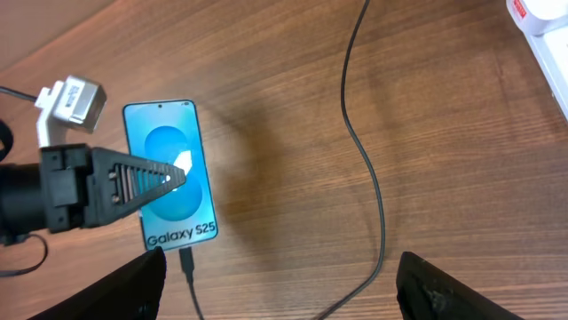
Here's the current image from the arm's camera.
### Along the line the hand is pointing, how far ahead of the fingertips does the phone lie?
15.3 centimetres

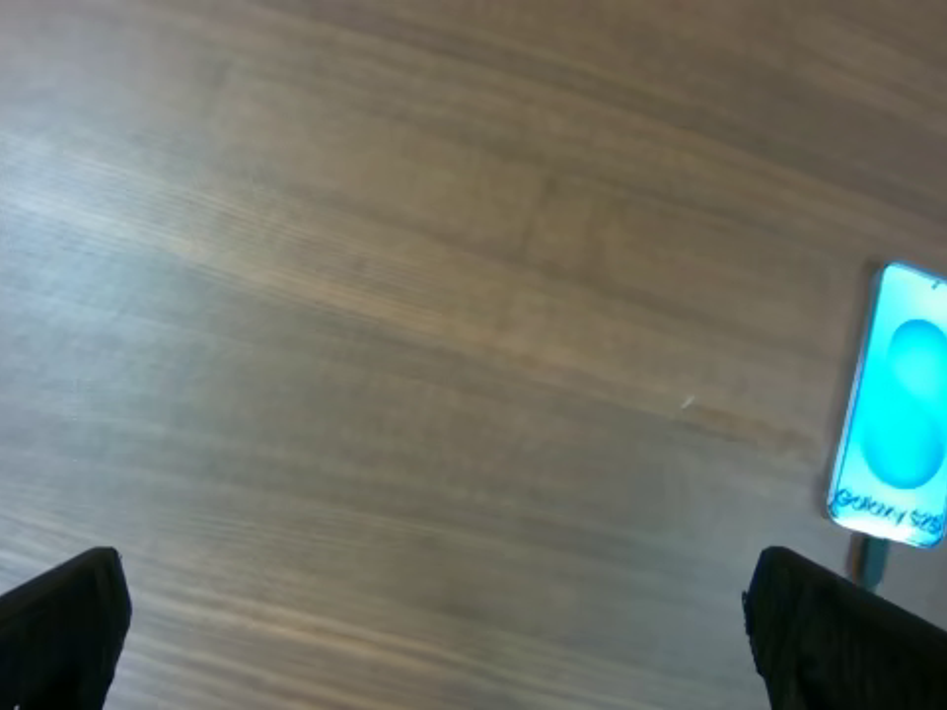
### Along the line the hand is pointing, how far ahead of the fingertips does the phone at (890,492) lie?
20.5 centimetres

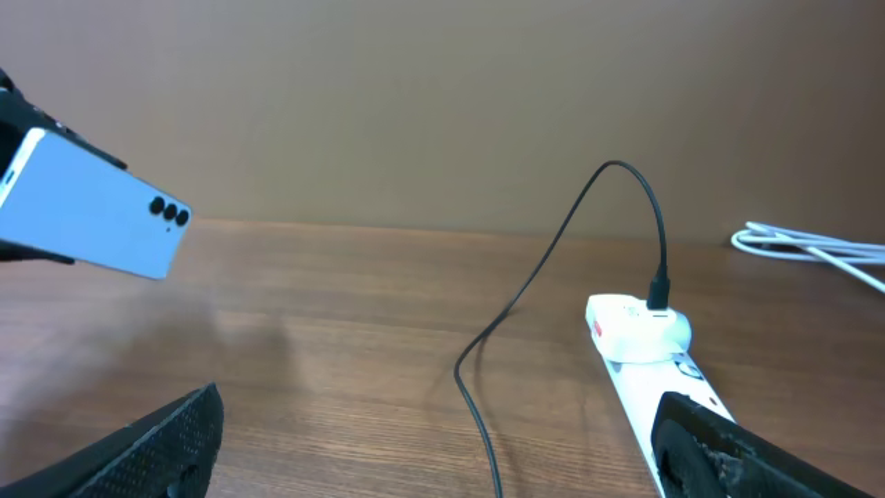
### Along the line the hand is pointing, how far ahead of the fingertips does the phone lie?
20.4 centimetres

